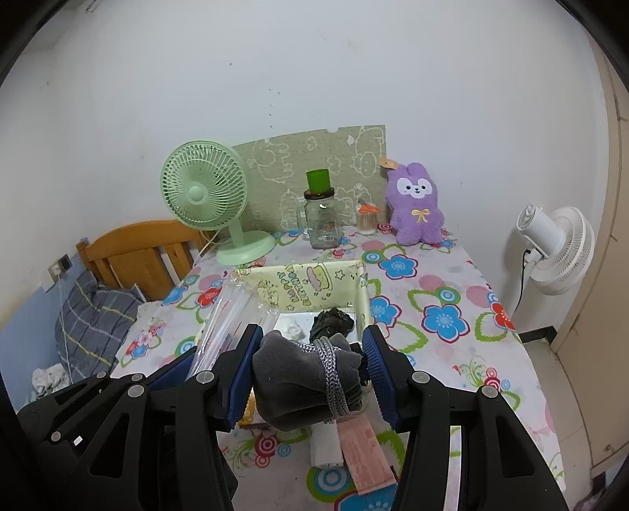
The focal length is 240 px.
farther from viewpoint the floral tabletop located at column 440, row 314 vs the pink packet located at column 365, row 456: The floral tabletop
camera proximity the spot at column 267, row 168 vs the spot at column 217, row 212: The spot at column 217, row 212
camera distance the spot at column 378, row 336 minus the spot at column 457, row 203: -50.8 cm
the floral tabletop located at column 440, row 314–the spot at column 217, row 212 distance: 48.1 cm
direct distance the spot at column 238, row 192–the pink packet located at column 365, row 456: 50.6 cm
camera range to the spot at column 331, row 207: 54.7 cm
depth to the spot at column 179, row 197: 47.1 cm
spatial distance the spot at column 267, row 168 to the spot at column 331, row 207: 24.4 cm
